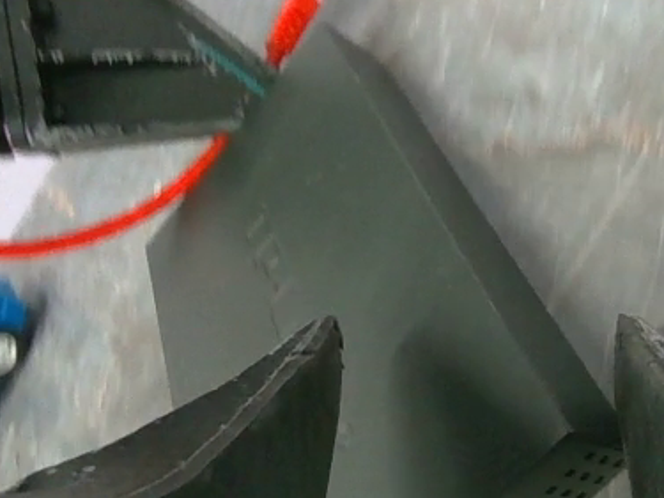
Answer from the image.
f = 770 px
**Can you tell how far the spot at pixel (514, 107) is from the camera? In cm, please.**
20 cm

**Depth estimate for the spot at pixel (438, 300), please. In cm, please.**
16 cm

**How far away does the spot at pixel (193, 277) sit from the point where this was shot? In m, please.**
0.25 m

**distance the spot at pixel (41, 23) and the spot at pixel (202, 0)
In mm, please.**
169 mm

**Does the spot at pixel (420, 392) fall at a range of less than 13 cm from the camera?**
nope

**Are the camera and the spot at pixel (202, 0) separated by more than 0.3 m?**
yep

